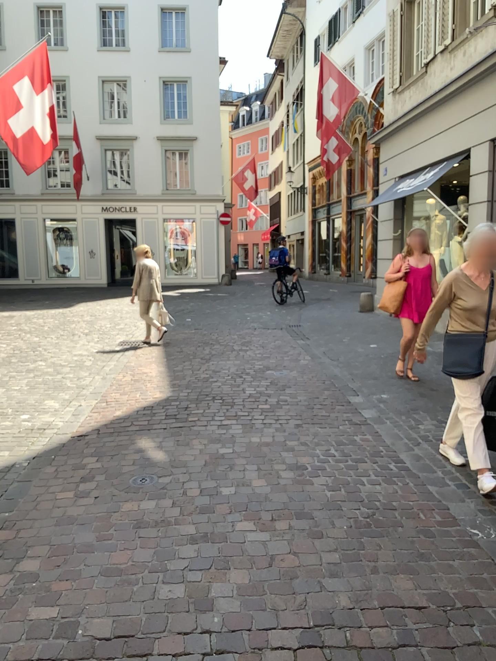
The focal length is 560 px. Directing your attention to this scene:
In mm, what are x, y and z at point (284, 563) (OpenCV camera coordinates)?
(168, 1122, 2658)

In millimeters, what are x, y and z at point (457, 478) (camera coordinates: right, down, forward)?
(1395, 1000, 3721)

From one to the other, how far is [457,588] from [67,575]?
179 centimetres

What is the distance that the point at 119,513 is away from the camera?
3174 mm

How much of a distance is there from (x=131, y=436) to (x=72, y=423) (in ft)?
2.30

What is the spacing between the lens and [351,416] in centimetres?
495

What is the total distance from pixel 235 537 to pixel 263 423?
73.6 inches

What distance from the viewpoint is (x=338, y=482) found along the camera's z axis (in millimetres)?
3570

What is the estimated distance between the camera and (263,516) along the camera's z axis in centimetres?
311

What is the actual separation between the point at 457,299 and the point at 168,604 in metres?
2.51

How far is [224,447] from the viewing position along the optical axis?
4.19m

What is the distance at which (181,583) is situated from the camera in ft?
8.23

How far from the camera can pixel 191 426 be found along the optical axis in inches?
184

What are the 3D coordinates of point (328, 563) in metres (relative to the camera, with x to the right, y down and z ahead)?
(0.38, 1.12, 2.66)

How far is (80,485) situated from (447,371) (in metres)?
2.47

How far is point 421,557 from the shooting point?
2740mm

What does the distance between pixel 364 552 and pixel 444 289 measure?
1807 mm

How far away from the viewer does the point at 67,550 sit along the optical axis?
282 centimetres
